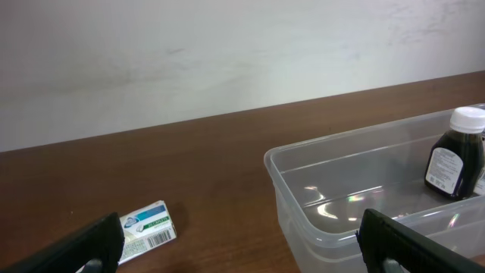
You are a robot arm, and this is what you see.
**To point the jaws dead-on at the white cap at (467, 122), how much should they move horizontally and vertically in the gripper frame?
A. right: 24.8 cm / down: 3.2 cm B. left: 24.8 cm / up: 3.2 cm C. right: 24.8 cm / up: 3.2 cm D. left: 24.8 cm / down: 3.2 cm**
A

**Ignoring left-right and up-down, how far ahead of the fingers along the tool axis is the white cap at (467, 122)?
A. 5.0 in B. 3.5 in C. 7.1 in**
C

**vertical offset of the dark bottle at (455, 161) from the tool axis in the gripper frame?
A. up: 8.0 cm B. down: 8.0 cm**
B

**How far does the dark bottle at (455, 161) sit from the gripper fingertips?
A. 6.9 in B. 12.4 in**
B

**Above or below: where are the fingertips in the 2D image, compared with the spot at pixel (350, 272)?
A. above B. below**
A

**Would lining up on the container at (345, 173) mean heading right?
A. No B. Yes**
B

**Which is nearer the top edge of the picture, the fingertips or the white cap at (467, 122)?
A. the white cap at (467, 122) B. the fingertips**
A

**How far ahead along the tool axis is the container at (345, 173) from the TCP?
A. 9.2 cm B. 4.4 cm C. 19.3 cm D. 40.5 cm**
C

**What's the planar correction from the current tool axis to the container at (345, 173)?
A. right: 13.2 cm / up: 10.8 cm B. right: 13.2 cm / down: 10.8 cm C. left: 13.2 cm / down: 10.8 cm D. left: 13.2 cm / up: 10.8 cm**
B

